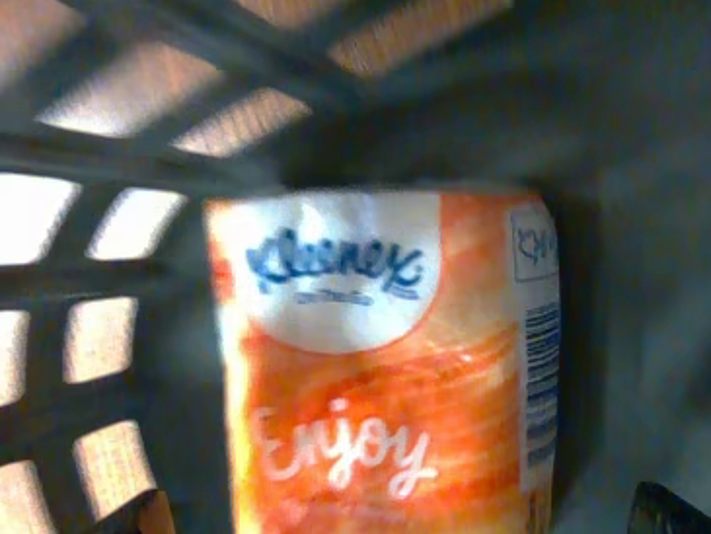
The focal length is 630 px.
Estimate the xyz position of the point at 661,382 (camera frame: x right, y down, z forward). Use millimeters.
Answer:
(54, 21, 107)

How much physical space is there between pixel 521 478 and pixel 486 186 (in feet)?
0.173

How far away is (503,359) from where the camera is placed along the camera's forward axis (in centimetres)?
9.6

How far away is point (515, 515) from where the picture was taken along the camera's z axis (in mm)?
99

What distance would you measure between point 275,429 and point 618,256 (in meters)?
0.066

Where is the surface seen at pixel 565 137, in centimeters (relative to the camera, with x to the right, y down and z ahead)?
(3.8, -2.3, 11.1)

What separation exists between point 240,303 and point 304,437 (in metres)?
0.024

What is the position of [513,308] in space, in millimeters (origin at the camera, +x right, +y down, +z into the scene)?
(24, 6, 96)

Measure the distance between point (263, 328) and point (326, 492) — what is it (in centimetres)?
2.9

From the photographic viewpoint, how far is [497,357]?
9.6cm

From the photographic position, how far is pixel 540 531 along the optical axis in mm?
104

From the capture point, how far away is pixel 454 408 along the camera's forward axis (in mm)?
96

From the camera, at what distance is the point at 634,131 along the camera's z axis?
0.106 metres

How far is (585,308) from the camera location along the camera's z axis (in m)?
0.112

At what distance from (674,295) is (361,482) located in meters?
0.062

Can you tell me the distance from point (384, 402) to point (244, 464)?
1.08 inches

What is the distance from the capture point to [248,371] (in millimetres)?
104

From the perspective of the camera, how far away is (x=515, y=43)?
11.3 centimetres
